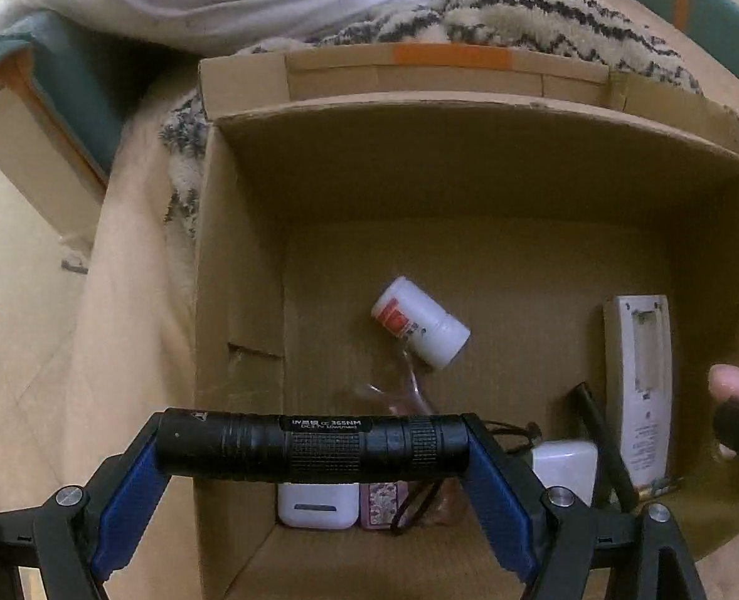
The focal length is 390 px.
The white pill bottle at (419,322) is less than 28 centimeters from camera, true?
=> yes
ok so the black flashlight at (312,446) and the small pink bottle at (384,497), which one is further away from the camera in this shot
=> the small pink bottle
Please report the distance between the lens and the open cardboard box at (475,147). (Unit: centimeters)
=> 15.0 centimeters
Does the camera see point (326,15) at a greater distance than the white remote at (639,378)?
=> yes
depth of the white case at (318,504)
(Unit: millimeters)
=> 175 millimeters
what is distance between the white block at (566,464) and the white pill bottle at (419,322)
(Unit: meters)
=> 0.111 meters
